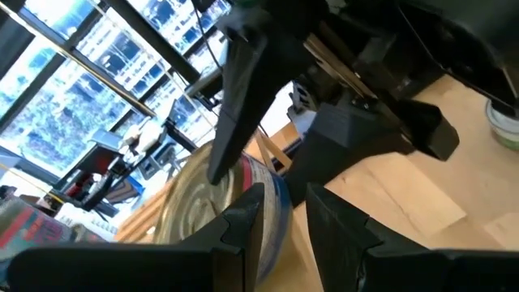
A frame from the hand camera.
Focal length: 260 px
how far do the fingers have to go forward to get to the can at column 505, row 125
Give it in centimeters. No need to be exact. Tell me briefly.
Roughly 15 centimetres.
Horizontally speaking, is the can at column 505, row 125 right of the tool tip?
yes
